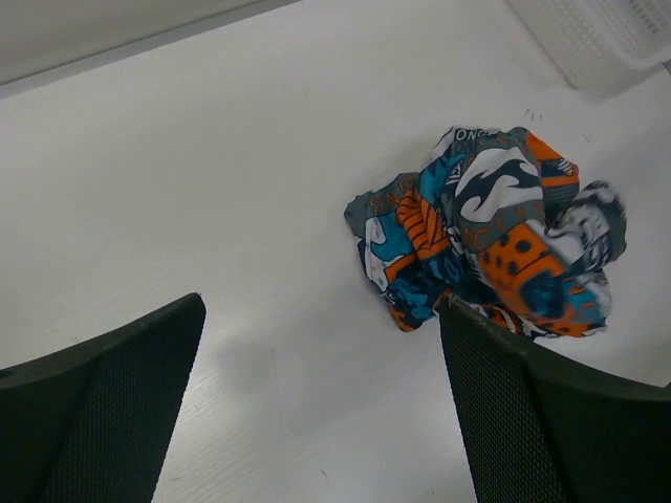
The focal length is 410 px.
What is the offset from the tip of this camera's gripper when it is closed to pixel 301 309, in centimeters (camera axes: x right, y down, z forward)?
(-3.2, 4.4, 31.2)

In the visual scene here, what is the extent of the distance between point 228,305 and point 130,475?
357 mm

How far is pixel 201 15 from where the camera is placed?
0.531 meters

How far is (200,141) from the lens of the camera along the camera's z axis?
0.485 metres

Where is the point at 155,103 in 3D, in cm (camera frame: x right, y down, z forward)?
(-21.3, -18.1, 48.5)

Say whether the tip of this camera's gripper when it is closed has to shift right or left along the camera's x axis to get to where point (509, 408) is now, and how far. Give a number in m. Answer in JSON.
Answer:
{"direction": "right", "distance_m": 0.043}

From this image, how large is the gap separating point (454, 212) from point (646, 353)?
13.96 inches

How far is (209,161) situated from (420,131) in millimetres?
277

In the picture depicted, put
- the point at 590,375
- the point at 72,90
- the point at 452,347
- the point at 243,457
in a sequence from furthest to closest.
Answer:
the point at 72,90, the point at 243,457, the point at 452,347, the point at 590,375

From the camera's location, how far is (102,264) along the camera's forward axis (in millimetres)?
430

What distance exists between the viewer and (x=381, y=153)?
20.86 inches

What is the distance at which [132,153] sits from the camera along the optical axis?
465 millimetres

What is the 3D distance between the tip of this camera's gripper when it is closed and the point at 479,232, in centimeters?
27.8

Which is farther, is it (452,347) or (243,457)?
(243,457)

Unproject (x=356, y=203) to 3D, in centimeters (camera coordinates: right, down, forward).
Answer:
(2.5, -6.0, 48.0)

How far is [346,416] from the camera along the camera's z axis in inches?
17.46

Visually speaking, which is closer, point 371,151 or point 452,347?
point 452,347

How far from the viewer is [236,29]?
0.531m

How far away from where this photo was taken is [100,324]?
0.416m

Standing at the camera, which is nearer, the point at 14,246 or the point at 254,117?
the point at 14,246

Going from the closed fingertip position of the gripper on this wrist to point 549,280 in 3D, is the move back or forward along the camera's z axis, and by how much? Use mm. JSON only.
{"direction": "forward", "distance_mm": 184}

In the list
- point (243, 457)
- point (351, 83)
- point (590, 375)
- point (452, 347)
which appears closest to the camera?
point (590, 375)

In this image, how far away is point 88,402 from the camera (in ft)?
0.262

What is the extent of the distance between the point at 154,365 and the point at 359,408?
0.374 meters

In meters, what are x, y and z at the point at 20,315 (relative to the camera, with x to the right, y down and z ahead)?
(-0.312, 0.060, 0.404)

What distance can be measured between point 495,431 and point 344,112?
49.5 cm

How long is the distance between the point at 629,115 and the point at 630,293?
28.8 cm
